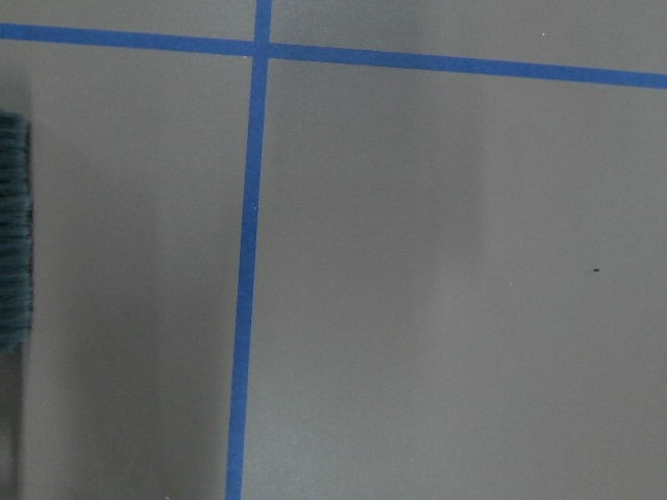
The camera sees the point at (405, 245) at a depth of 31.6 centimetres.
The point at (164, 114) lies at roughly 30.8 centimetres from the camera.
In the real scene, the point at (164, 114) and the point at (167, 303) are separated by 12.1 centimetres, point to point.
